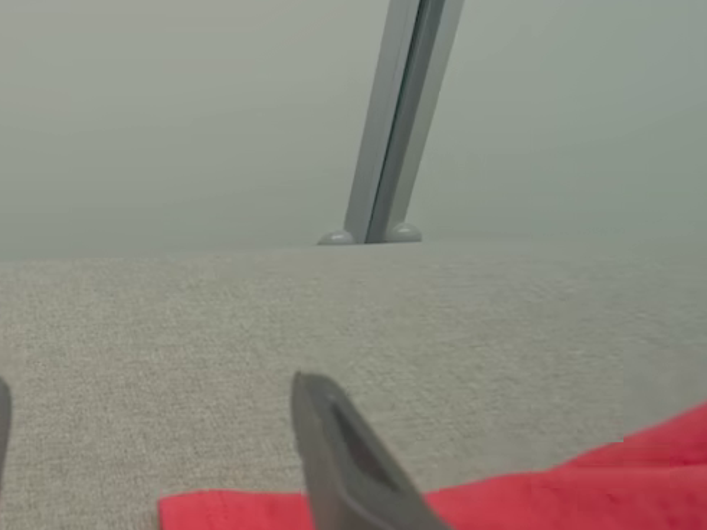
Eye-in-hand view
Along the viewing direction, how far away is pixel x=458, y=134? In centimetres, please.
74.7 cm
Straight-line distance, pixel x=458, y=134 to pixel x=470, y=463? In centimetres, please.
54.4 cm
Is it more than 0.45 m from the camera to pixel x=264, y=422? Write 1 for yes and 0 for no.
0
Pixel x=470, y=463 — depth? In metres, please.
0.241 m
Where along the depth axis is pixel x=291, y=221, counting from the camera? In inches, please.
27.7 in
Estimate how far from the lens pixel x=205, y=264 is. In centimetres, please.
35.8 cm
